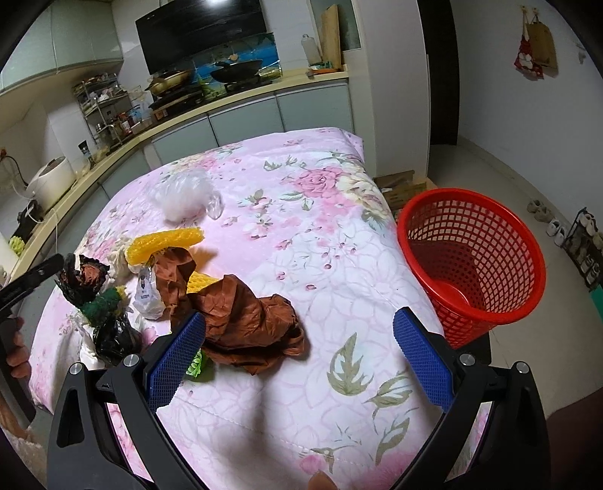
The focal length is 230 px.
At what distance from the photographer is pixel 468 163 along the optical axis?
151.6 cm

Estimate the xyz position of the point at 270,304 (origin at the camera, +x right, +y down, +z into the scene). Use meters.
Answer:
(-0.020, 0.041, 0.162)

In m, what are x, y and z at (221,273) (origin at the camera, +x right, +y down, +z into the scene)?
(-0.079, 0.026, 0.227)

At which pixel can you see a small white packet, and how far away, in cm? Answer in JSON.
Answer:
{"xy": [149, 294], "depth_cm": 17.9}

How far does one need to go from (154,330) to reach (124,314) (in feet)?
0.119

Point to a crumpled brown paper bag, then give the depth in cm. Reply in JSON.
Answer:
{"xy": [245, 320], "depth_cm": 12.4}

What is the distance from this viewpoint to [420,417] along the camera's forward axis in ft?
0.334

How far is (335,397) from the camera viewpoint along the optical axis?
0.126m

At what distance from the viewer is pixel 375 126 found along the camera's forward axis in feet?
2.950

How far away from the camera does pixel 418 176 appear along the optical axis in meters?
1.074

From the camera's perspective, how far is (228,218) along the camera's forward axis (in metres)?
0.295

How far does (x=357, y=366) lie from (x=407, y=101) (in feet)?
3.589

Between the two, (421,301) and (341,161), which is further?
(341,161)

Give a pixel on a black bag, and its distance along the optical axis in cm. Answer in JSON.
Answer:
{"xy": [115, 336], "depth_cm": 15.3}

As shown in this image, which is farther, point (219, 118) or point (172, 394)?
point (219, 118)

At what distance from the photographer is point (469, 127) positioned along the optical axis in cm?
156.8

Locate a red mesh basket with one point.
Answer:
[471,260]

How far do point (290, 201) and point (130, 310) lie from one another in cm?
23.7

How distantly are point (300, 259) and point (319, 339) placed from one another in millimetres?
83

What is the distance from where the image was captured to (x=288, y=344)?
14.2cm
